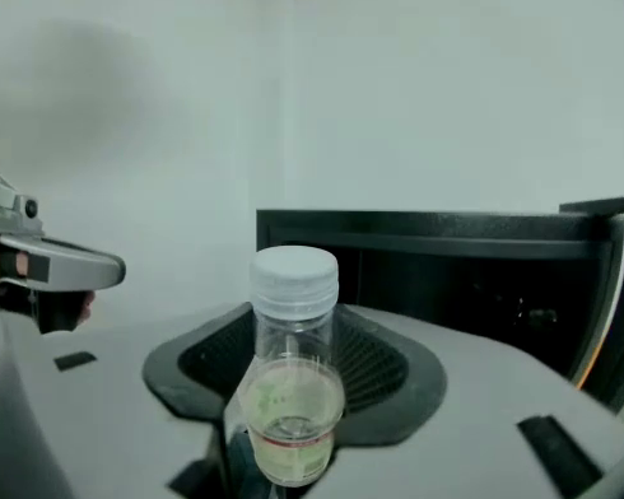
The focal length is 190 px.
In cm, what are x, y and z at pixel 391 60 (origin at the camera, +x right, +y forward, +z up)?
(24.2, 36.1, 51.3)

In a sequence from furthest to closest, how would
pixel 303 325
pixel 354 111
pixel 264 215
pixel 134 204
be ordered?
pixel 354 111, pixel 134 204, pixel 264 215, pixel 303 325

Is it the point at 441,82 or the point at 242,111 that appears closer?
the point at 441,82

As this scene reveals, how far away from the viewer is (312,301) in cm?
8.5

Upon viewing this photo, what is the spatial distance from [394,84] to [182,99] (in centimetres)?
58.6

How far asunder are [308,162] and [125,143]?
0.50 metres

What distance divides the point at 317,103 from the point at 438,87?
35.5 cm

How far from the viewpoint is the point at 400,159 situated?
0.43m

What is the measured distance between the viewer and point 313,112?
505mm

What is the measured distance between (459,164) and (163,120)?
73.8cm

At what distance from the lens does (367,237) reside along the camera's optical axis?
0.17 meters

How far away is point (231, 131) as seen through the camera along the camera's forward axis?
50.2 cm

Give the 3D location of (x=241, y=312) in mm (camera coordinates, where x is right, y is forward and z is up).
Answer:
(-33, 88, -31)

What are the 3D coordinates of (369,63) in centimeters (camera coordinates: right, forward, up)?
(18.5, 38.9, 52.9)

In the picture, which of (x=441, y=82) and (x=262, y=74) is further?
(x=262, y=74)

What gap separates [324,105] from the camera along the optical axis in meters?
0.48

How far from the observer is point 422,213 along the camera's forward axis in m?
0.14

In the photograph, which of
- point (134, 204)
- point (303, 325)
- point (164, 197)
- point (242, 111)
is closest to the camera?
point (303, 325)

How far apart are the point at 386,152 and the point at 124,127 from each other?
64.8cm

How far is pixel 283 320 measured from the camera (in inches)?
3.40

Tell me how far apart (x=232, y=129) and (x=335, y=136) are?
1.091 feet

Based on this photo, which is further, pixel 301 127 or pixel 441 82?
pixel 301 127

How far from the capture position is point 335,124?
0.49 meters
